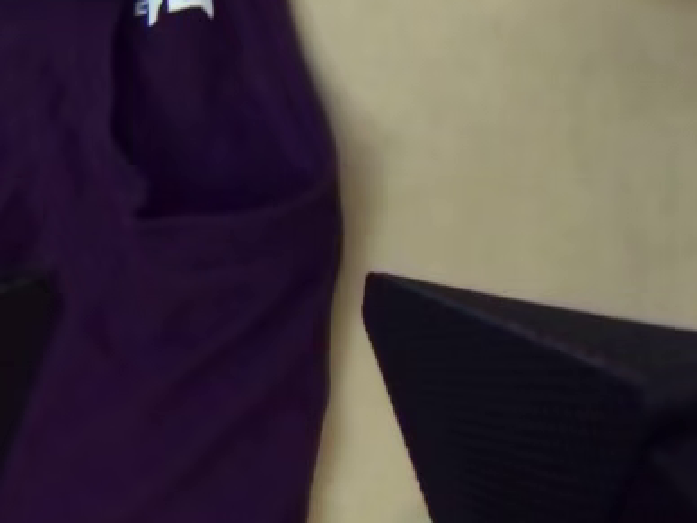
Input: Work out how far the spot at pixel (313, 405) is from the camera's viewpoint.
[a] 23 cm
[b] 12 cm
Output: [a]
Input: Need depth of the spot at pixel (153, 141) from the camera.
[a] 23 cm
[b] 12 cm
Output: [a]
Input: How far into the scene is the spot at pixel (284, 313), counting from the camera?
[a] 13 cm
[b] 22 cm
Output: [b]
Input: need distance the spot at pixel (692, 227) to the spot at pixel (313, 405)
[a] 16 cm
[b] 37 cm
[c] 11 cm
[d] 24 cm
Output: [a]
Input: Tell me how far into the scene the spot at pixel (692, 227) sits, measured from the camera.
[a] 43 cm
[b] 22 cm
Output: [b]
